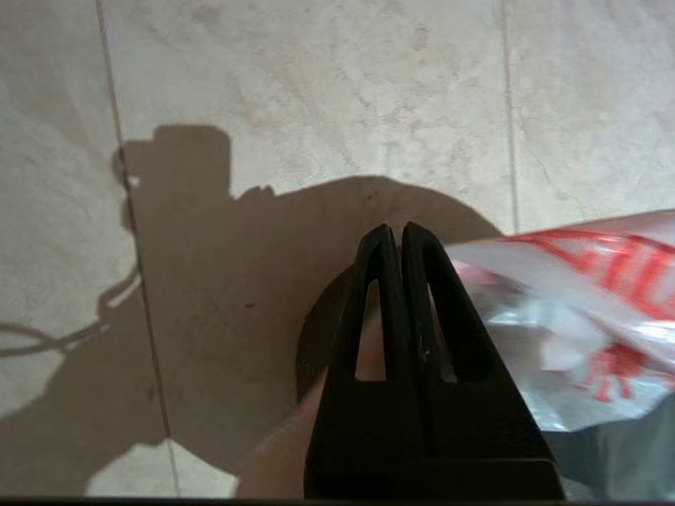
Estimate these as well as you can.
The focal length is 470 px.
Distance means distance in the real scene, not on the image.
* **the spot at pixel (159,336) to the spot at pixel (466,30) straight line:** 34.0 centimeters
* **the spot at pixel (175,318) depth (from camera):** 36.5 centimeters
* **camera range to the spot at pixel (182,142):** 35.2 centimeters
